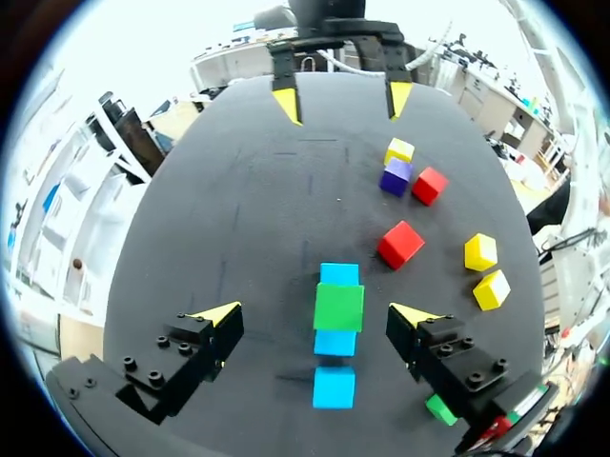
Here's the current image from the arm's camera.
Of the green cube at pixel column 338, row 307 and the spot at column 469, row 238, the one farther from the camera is the spot at column 469, row 238.
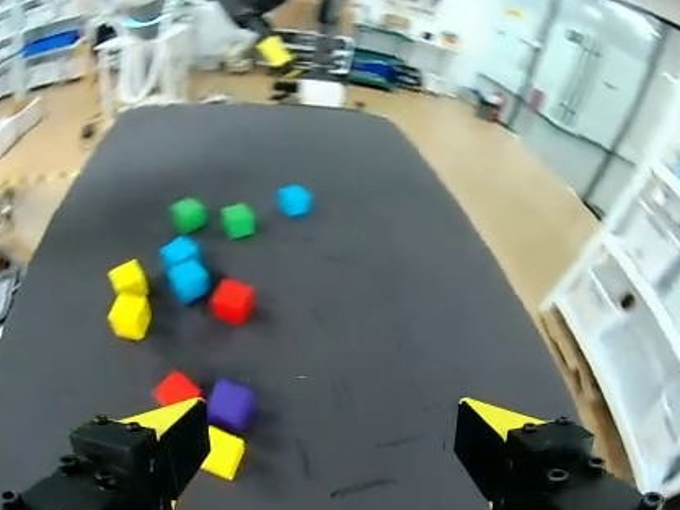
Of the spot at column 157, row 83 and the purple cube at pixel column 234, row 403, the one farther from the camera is the spot at column 157, row 83.
